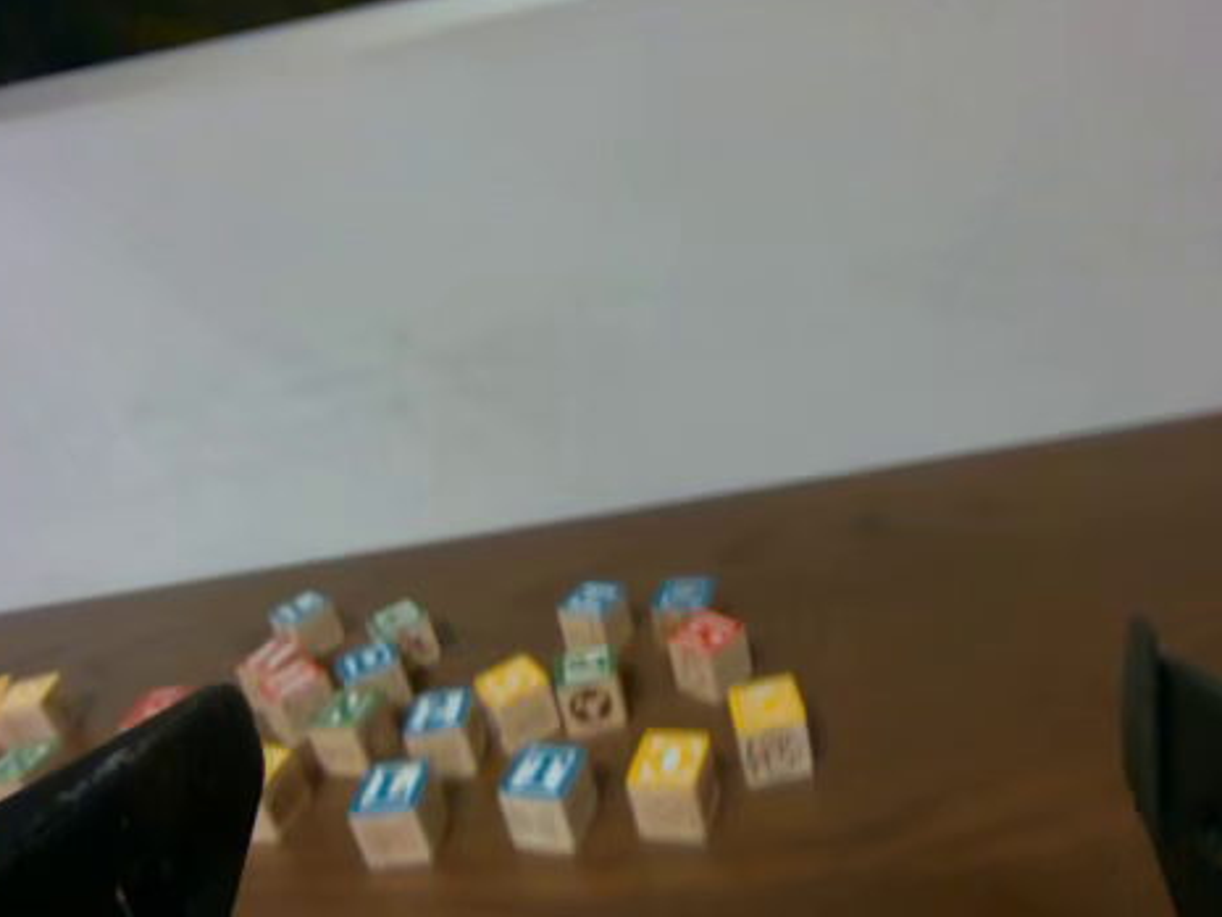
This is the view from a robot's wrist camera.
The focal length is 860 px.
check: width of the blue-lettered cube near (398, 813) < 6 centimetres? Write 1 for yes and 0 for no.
1

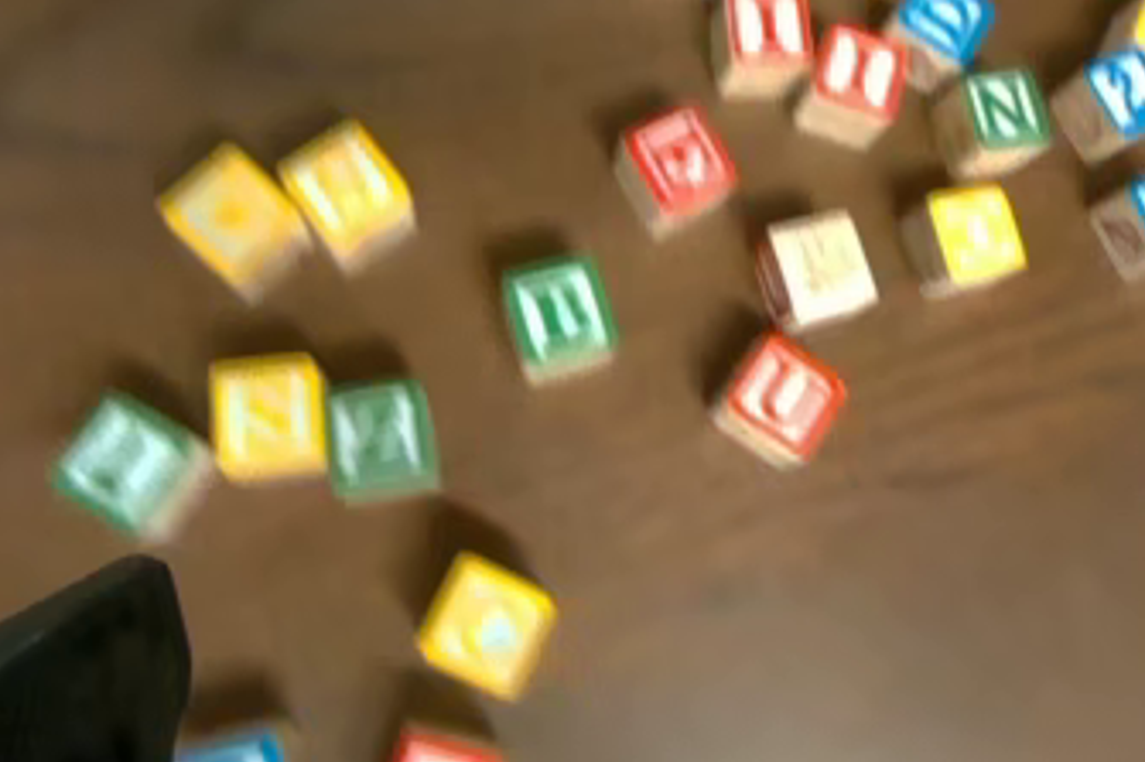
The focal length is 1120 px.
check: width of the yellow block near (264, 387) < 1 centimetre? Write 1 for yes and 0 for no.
0

